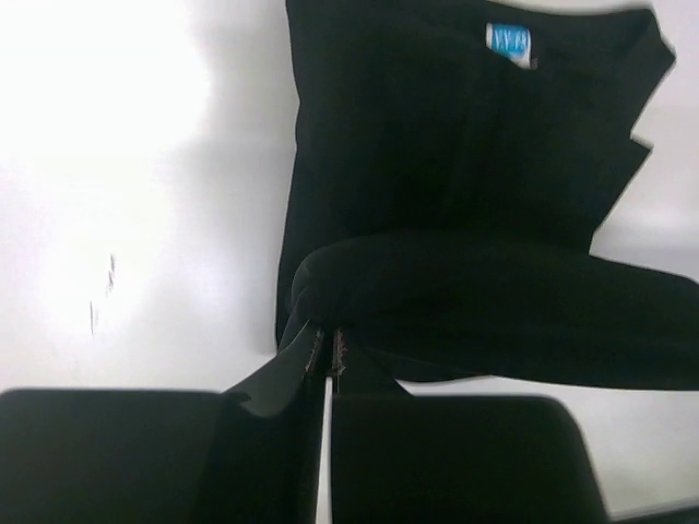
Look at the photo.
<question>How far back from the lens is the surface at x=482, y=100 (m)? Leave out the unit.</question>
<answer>0.22</answer>
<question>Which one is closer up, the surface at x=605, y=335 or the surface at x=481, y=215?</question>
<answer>surface at x=605, y=335</answer>
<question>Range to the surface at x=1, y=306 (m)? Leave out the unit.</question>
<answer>0.22</answer>
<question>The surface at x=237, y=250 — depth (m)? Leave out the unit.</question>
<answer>0.24</answer>
